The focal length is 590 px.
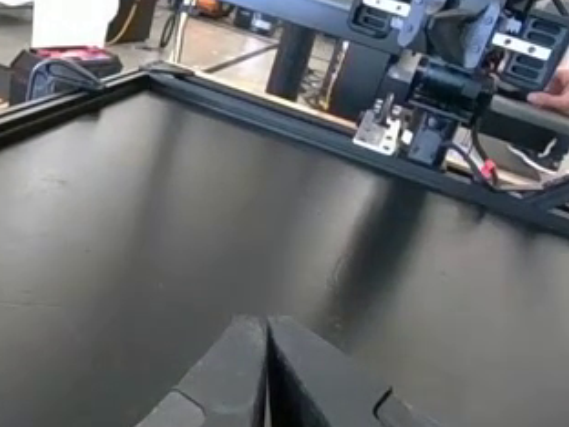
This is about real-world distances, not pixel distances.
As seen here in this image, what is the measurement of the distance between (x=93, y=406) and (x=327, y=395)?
9.25 inches

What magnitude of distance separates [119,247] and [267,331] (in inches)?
13.01

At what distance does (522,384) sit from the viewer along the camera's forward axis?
1.334ft

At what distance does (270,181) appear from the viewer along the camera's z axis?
598mm

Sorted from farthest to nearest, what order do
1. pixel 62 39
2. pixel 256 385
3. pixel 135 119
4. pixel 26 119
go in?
pixel 62 39 → pixel 135 119 → pixel 26 119 → pixel 256 385

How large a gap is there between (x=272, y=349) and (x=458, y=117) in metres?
0.668

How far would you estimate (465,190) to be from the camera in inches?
28.37

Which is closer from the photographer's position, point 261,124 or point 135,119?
point 135,119

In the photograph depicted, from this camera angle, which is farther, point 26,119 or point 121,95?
point 121,95

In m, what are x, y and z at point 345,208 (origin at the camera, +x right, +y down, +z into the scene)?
(0.057, -0.004, 0.590)

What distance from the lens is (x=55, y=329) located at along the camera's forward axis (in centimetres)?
31.3

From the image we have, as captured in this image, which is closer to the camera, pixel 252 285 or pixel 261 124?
pixel 252 285

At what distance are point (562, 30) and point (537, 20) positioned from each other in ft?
0.073

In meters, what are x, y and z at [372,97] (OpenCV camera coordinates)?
(0.158, -0.211, 1.119)

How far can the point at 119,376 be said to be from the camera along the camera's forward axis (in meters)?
0.297

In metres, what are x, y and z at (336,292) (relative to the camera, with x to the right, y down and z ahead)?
(0.037, 0.058, 0.439)

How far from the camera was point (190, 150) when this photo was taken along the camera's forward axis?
608 mm

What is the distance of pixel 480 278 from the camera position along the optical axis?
0.537 meters

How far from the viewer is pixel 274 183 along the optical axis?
59.5 cm

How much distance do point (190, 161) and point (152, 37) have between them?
4581mm

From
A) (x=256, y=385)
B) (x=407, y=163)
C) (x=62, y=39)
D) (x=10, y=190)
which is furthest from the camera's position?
(x=62, y=39)

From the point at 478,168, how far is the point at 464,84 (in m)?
0.104

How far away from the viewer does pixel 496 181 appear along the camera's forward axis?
73.4cm
